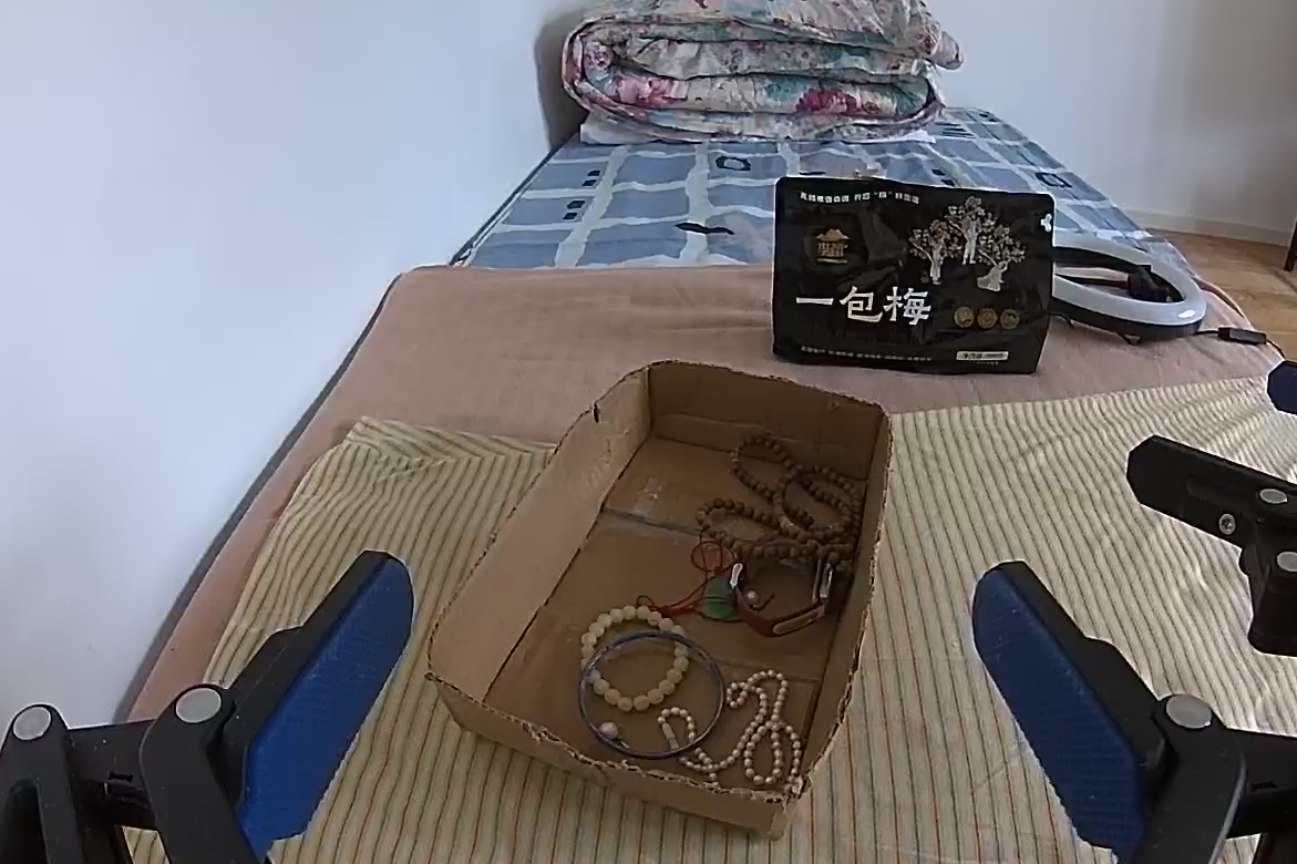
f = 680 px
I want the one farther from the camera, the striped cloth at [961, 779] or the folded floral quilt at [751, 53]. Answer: folded floral quilt
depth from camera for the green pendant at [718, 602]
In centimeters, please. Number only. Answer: 35.3
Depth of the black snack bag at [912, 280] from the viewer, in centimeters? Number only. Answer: 53.1
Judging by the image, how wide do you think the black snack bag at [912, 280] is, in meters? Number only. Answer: 0.151
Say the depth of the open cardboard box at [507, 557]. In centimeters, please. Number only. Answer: 32.6
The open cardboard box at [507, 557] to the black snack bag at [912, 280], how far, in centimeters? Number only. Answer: 37.9
